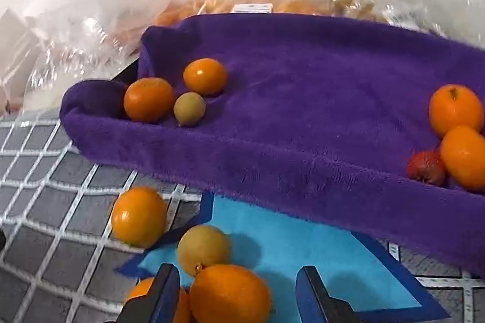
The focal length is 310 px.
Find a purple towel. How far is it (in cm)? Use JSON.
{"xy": [315, 127], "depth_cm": 20.2}
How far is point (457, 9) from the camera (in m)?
0.242
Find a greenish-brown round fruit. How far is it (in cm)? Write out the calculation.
Pixel: (202, 245)
Endpoints: (177, 258), (227, 238)
Apparent span = sqrt((227 - 177)^2 + (258 - 238)^2) = 54 px
Actual span ≈ 2.6 cm
Distance = focal length * actual span / apparent span = 310 * 2.6 / 54 = 14.9 cm
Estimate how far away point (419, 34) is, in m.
0.222
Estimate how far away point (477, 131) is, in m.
0.150
